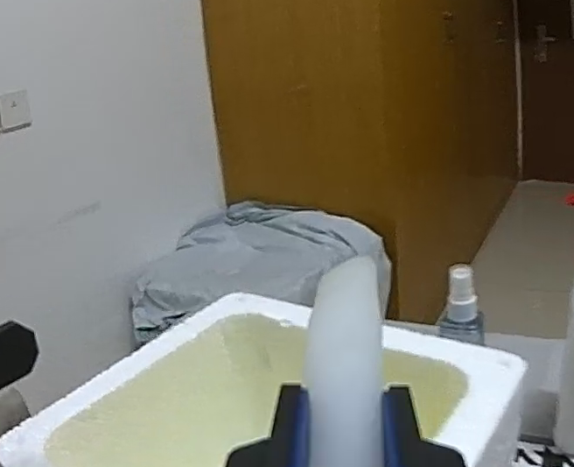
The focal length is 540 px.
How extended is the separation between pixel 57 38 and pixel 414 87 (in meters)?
1.046

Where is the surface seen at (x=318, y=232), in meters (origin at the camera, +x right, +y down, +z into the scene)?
(0.086, -0.002, 1.498)

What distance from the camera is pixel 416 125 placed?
1624 mm

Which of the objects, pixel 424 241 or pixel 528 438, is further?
pixel 424 241

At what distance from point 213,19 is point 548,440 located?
1.536m

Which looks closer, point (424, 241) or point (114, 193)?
point (114, 193)

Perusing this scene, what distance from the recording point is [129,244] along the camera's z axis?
1438 millimetres

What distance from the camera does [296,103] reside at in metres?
1.536

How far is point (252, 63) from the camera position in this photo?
1563mm

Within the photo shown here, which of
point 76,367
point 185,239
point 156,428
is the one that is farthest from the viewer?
point 185,239

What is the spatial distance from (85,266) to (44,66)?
513 millimetres

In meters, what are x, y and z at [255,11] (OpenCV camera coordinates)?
(-0.105, -0.655, 1.497)

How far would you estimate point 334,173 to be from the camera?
5.087 feet

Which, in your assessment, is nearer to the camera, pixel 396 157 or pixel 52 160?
pixel 52 160

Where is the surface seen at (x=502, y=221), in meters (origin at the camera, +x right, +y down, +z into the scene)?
(1.236, -0.079, 2.917)

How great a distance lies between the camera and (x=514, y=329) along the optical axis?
185.4 centimetres

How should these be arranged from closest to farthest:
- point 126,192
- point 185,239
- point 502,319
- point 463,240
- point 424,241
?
1. point 126,192
2. point 185,239
3. point 424,241
4. point 502,319
5. point 463,240

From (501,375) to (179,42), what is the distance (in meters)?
1.524

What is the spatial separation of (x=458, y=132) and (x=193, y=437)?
2.031 metres

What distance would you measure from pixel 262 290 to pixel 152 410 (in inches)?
39.77

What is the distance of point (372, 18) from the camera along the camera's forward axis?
1.328 m

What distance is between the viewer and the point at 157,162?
1510mm

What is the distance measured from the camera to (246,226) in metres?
1.631
